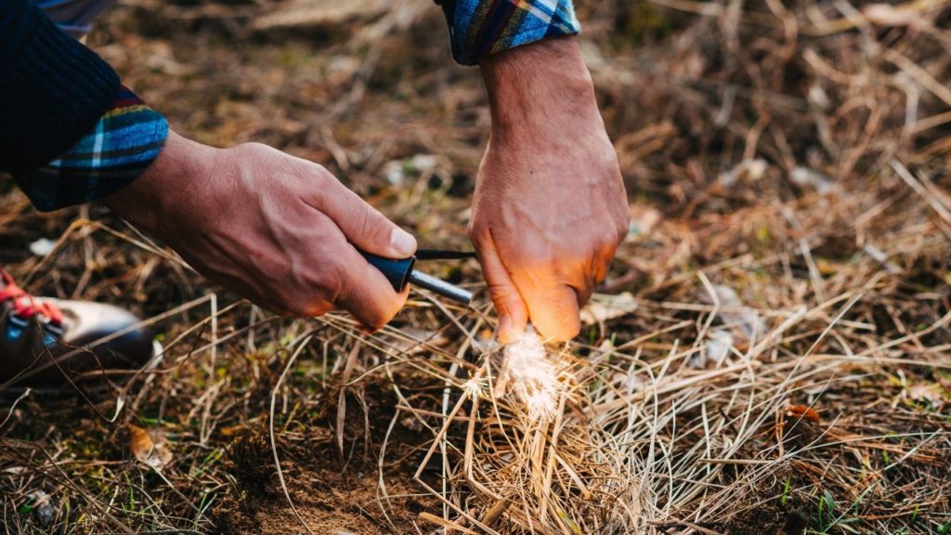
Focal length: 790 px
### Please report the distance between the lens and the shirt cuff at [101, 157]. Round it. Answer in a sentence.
The distance from the camera to the shirt cuff at [101, 157] is 0.53 metres.

